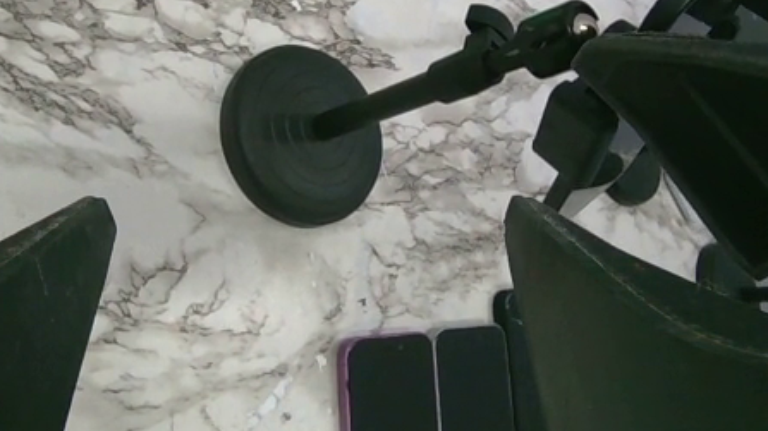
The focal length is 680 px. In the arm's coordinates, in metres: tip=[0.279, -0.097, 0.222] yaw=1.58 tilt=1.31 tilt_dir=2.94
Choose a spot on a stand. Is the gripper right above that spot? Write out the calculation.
Stand: pixel (301, 136)
Spot straight below the gripper: (42, 300)
Offset right in the picture ≈ 0.127 m
Offset up in the picture ≈ 0.102 m
Picture right, in the arm's axes = (cos(yaw), sin(yaw)) = (cos(1.58), sin(1.58)) = (-0.009, 1.000)
Picture up, in the arm's axes = (-sin(yaw), cos(yaw)) = (-1.000, -0.009)
Move = offset right × picture right + offset up × picture up = 0.127 × (-0.009, 1.000) + 0.102 × (-1.000, -0.009) = (-0.103, 0.126) m
Goal = tip + move = (0.279, -0.097) + (-0.103, 0.126) = (0.176, 0.029) m
Distance to move = √((-0.103)² + 0.126²) = 0.163 m
Lined up (within 0.02 m)? 0.163 ≥ 0.02, so no
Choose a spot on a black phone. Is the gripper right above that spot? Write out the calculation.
Black phone: pixel (473, 354)
Spot straight below the gripper: (42, 300)
Offset right in the picture ≈ 0.276 m
Offset up in the picture ≈ -0.017 m
Picture right, in the arm's axes = (cos(yaw), sin(yaw)) = (cos(1.58), sin(1.58)) = (-0.009, 1.000)
Picture up, in the arm's axes = (-sin(yaw), cos(yaw)) = (-1.000, -0.009)
Move = offset right × picture right + offset up × picture up = 0.276 × (-0.009, 1.000) + (-0.017) × (-1.000, -0.009) = (0.015, 0.276) m
Goal = tip + move = (0.279, -0.097) + (0.015, 0.276) = (0.294, 0.179) m
Distance to move = √(0.015² + 0.276²) = 0.276 m
Lined up (within 0.02 m)? 0.276 ≥ 0.02, so no
